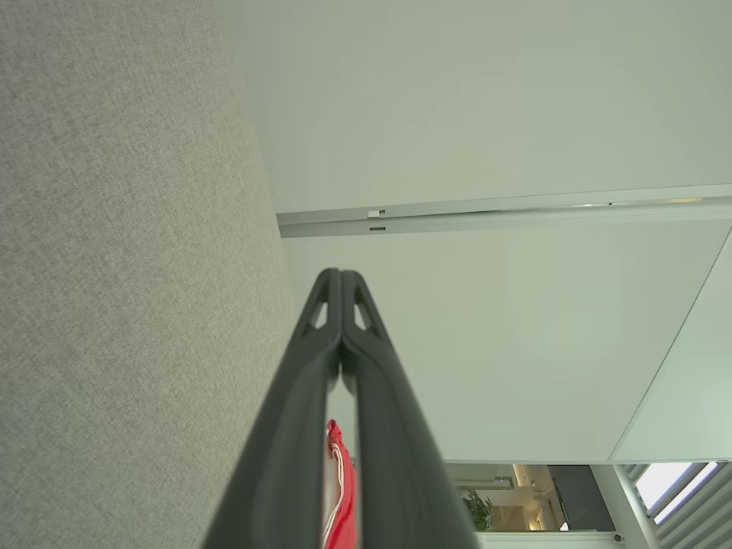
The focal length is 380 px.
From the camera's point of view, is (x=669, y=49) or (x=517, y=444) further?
(x=517, y=444)

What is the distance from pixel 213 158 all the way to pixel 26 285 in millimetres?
167

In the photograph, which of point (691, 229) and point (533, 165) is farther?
point (691, 229)

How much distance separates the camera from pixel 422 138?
68.2 centimetres

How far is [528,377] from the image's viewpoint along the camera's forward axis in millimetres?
1101

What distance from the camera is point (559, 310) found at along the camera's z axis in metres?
0.951

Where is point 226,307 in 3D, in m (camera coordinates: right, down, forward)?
(-0.107, 0.025, 0.280)

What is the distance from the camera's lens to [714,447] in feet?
4.221

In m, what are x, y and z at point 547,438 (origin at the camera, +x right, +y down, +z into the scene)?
(0.572, 0.521, 1.252)

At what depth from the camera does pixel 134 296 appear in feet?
0.589

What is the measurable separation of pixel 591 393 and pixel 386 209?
831 mm

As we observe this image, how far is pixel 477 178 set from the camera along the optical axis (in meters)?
0.731

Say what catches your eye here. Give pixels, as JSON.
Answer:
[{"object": "garment", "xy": [345, 489]}]

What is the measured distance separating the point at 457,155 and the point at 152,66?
592 millimetres

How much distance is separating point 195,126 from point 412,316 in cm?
77.5

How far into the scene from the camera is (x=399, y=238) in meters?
0.814

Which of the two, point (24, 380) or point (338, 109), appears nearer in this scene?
point (24, 380)

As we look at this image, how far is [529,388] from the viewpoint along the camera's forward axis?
113.0 cm
